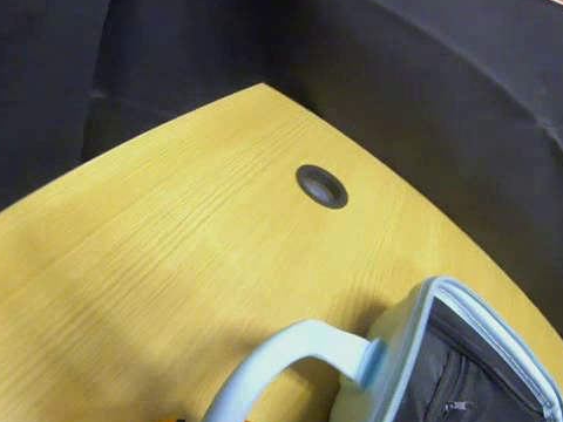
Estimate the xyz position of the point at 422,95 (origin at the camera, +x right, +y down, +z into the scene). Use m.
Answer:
(0.148, -0.137, 0.348)

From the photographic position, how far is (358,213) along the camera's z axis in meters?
0.293

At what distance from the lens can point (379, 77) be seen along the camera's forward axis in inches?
14.04

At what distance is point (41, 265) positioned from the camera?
0.449 feet

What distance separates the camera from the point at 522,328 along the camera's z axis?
34.8cm

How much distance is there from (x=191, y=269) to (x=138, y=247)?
0.095ft

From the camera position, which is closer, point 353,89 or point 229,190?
point 229,190

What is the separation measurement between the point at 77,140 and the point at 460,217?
506 millimetres

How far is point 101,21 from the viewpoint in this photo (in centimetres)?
34.7

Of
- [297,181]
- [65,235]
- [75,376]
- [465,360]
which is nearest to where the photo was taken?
[75,376]

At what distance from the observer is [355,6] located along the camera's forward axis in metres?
0.318

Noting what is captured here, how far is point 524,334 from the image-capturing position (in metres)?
0.344

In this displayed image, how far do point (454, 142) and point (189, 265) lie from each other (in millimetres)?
317

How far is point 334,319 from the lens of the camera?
0.689 feet

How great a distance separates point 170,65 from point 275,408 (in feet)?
1.396

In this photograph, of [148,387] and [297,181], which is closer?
[148,387]

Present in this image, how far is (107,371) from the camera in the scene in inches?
4.90

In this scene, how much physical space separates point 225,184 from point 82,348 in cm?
14.3

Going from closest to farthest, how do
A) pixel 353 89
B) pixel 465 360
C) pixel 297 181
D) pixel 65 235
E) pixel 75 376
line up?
1. pixel 75 376
2. pixel 65 235
3. pixel 465 360
4. pixel 297 181
5. pixel 353 89

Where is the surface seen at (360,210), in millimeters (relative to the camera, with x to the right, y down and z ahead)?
(65, -2, 298)

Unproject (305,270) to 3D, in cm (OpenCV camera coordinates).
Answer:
(1.5, 4.0, 22.0)

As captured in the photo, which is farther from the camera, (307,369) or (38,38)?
(38,38)

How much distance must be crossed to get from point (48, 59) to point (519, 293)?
661mm
